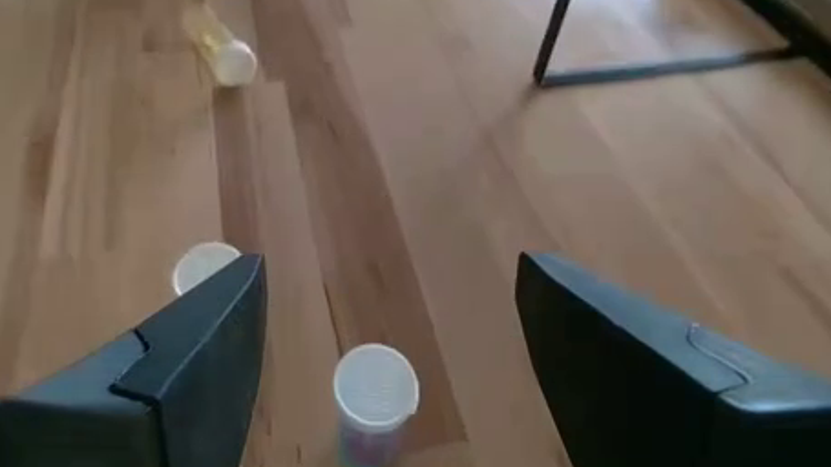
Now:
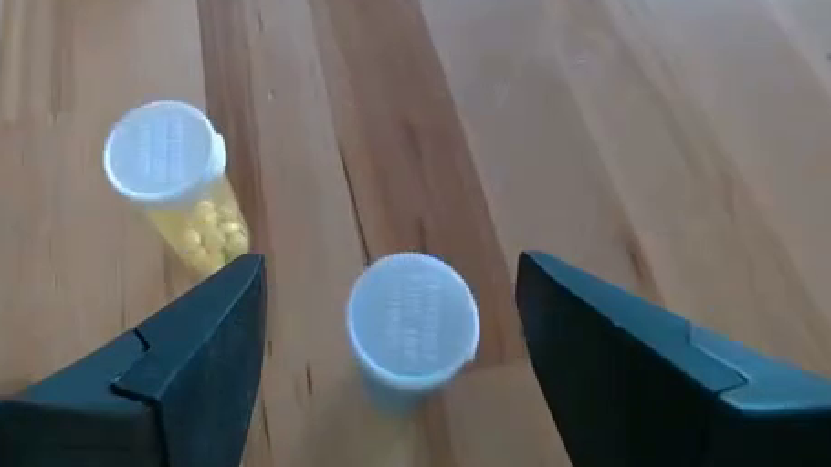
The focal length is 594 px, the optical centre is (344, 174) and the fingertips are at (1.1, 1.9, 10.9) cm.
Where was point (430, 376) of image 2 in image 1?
[390, 421]
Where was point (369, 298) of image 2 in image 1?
[349, 370]
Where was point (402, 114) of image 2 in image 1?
[370, 257]
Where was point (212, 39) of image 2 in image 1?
[228, 196]
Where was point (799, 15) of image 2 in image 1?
[656, 193]
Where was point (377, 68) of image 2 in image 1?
[351, 222]
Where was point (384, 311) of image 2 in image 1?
[359, 378]
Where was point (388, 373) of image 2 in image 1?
[360, 419]
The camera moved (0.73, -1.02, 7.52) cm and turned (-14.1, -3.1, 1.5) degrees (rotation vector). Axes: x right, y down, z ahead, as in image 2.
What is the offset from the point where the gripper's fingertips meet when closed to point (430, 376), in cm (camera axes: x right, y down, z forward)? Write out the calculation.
Same point in image 1: (390, 421)
Lens distortion: small
With the camera's turn undone = (390, 421) rotated by (14.1, 3.1, -1.5) degrees = (423, 262)
Disparity in y = 262 - 376 = -114 px
Pixels from centre = 262 - 174 = 88 px
Depth = (focal length * move down - pixels from centre * move ahead) / disparity = (594 * (-1.02) - 88 * 7.52) / (-114) = (-605.88 - 661.76) / (-114) = -1267.64 / (-114) = 11.1 cm
Right of the camera = (x - centre x) * depth / focal length = (430 - 344) * 11.1 / 594 = 1.6 cm
Down from the camera = (y - centre y) * depth / focal length = (376 - 174) * 11.1 / 594 = 3.8 cm
Offset = (right, down, depth) - fingertips = (1.6, 3.8, 11.1) - (1.1, 1.9, 10.9) = (0.5, 1.9, 0.2) cm
Is that point where the fingertips would close? no
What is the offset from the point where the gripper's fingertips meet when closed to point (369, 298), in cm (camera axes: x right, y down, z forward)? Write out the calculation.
Same point in image 1: (349, 370)
Lens distortion: small
With the camera's turn undone = (349, 370) rotated by (14.1, 3.1, -1.5) degrees = (383, 217)
Disparity in y = 217 - 298 = -81 px
Pixels from centre = 217 - 174 = 43 px
Depth = (focal length * move down - pixels from centre * move ahead) / disparity = (594 * (-1.02) - 43 * 7.52) / (-81) = (-605.88 - 323.36) / (-81) = -929.24 / (-81) = 11.5 cm
Right of the camera = (x - centre x) * depth / focal length = (369 - 344) * 11.5 / 594 = 0.5 cm
Down from the camera = (y - centre y) * depth / focal length = (298 - 174) * 11.5 / 594 = 2.4 cm
Offset = (right, down, depth) - fingertips = (0.5, 2.4, 11.5) - (1.1, 1.9, 10.9) = (-0.6, 0.5, 0.6) cm
Is that point where the fingertips would close? yes
